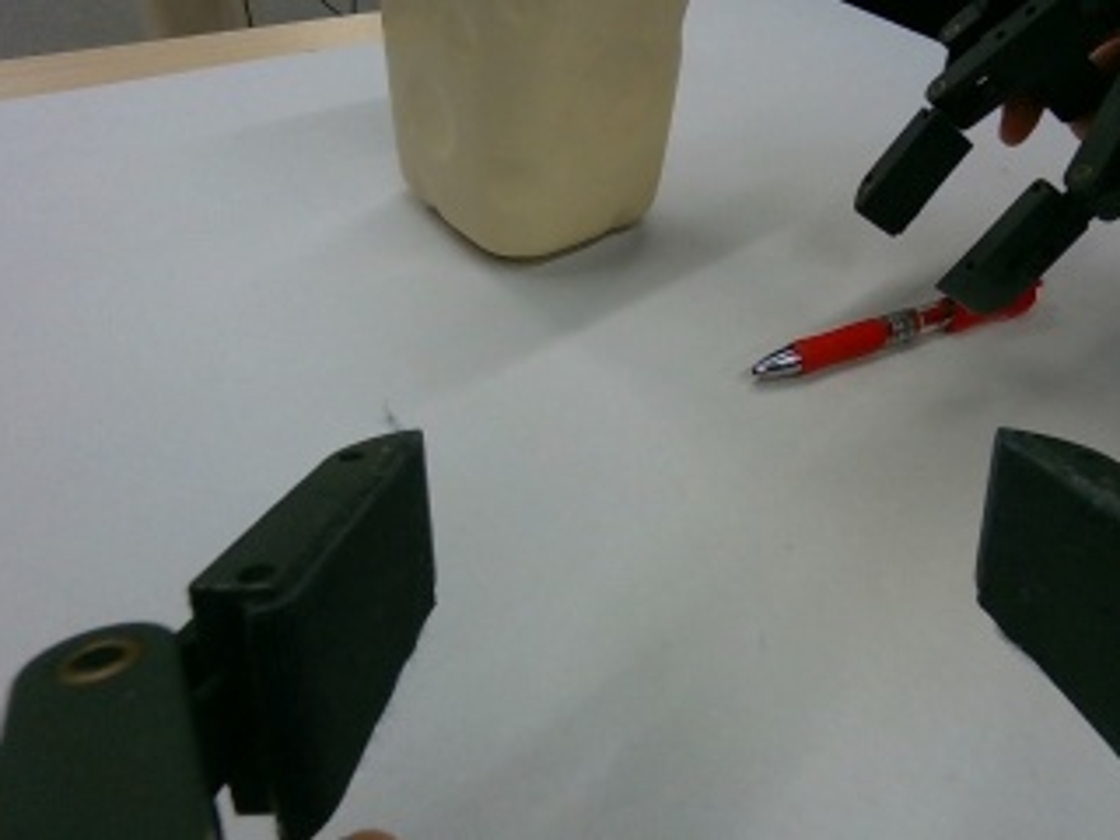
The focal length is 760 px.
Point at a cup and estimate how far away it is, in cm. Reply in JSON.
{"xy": [540, 120], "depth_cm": 23.9}
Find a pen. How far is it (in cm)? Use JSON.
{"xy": [859, 341], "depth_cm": 26.4}
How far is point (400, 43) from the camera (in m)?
0.250
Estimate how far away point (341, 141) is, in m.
0.331
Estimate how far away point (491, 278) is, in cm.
27.6
